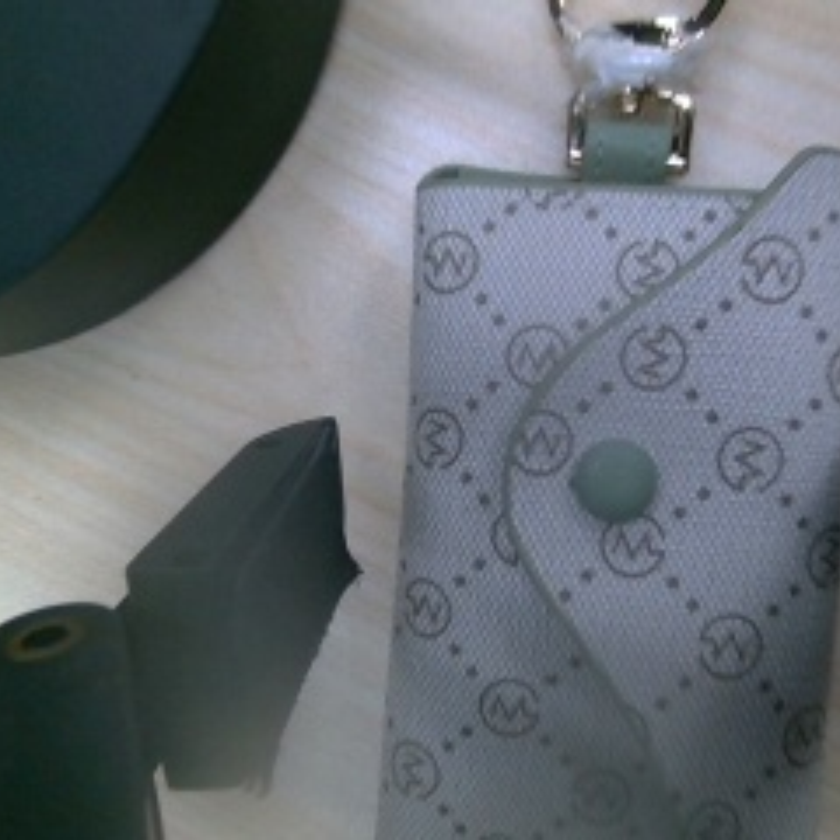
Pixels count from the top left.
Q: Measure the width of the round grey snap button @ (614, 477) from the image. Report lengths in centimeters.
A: about 1.1 cm
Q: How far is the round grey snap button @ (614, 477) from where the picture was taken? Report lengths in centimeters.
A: about 9.5 cm
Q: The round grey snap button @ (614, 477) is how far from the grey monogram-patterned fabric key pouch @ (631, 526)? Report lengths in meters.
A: about 0.007 m
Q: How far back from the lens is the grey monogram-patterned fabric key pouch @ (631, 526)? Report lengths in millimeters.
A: about 97 mm
